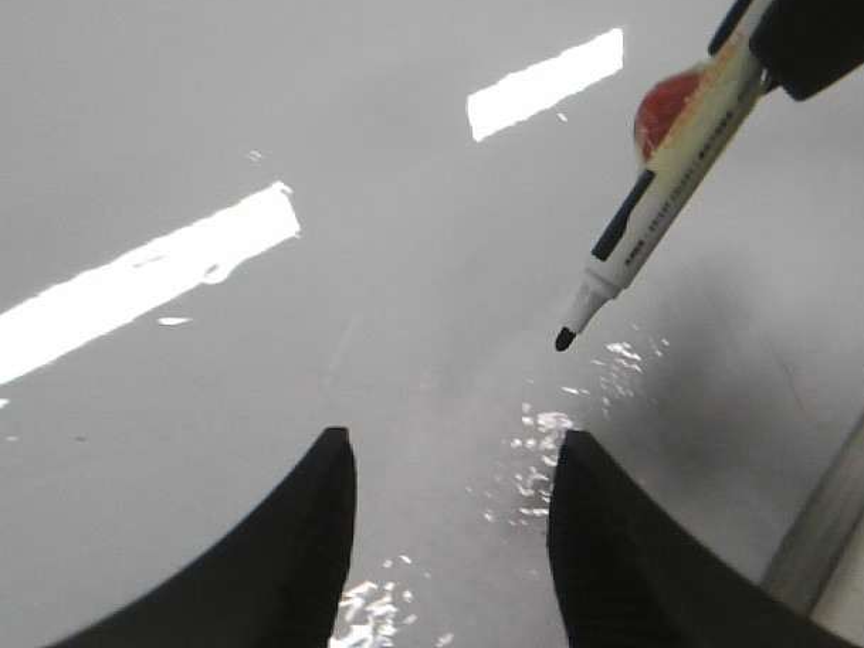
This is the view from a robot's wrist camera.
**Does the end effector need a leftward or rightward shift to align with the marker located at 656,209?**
right

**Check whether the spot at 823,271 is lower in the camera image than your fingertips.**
no

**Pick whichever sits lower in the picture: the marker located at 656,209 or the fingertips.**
the fingertips

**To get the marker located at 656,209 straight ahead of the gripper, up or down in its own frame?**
up

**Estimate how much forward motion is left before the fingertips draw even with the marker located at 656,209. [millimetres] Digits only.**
88

